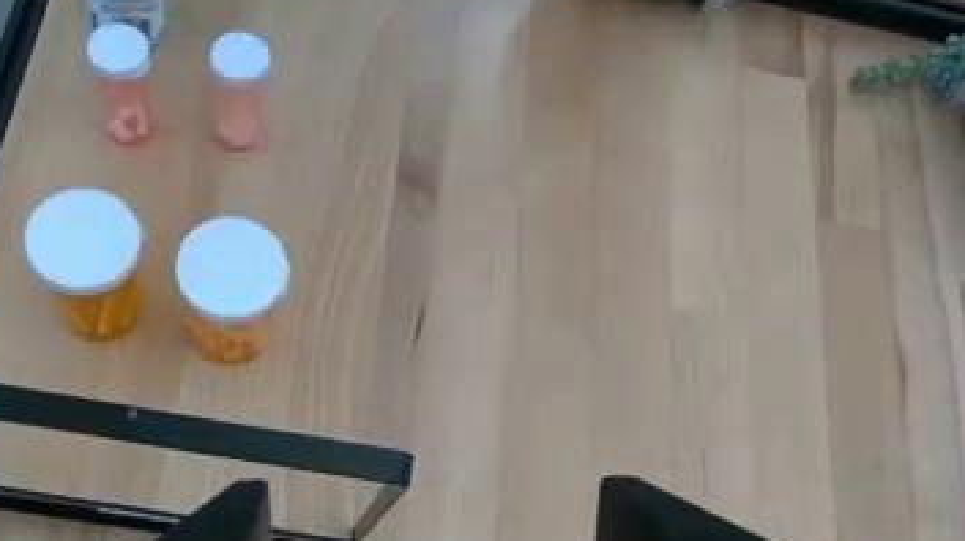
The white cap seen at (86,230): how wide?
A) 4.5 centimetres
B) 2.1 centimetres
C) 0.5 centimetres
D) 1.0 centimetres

A) 4.5 centimetres

